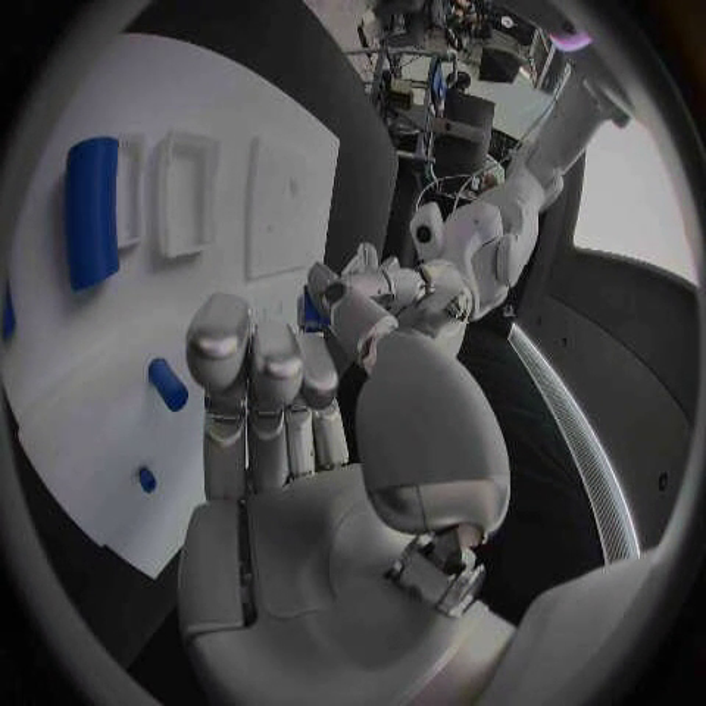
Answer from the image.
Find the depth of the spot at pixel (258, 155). The spot at pixel (258, 155) lies at roughly 13.3 cm from the camera.
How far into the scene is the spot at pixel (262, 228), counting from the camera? The spot at pixel (262, 228) has a depth from the camera of 17.2 cm.
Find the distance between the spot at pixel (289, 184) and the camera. From the viewpoint of this photo, the spot at pixel (289, 184) is 18.1 cm away.
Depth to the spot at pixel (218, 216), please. The spot at pixel (218, 216) sits 12.9 cm from the camera.
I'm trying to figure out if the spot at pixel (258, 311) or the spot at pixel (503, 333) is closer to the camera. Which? When the spot at pixel (258, 311) and the spot at pixel (503, 333) are compared by distance to the camera, the closer is the spot at pixel (258, 311).
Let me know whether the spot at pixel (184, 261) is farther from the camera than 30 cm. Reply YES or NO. NO
